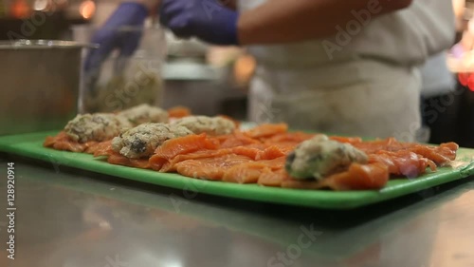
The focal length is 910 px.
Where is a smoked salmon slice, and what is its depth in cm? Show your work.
Location: (347, 179)
Endpoints: (282, 186), (388, 174)
Size in pixels = √((388 - 282)² + (186 - 174)²) = 107 px
Physical size ≈ 10.0 cm
Depth = focal length × physical size / size in pixels = 910 × 10.0 / 107 = 85.0 cm
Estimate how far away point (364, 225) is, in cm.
86.0
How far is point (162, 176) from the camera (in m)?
0.97
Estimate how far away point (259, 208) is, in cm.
91.3
